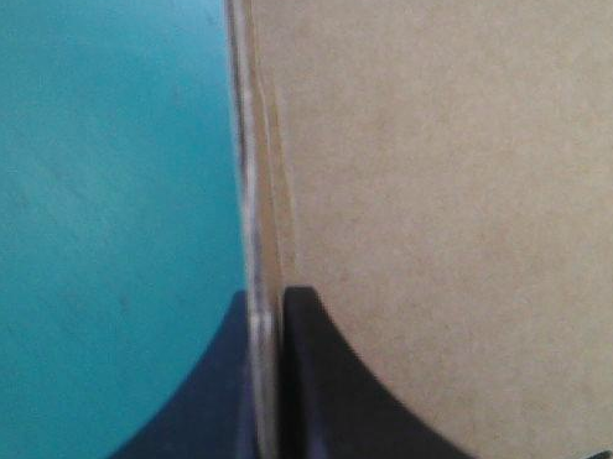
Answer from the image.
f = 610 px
Tell me the distance between pixel column 360, row 405 and pixel column 211, row 365.
A. 23 mm
B. 49 mm
Answer:
A.
Camera distance of pixel column 201, row 441?
A. 38 mm
B. 71 mm
Answer:
B.
Quick check: how far is pixel column 328, row 382 from pixel column 198, row 428 (millimeters)?
Answer:
19 mm
In this picture, how far from the camera is pixel column 198, row 428?
A. 132 mm
B. 74 mm
Answer:
B.
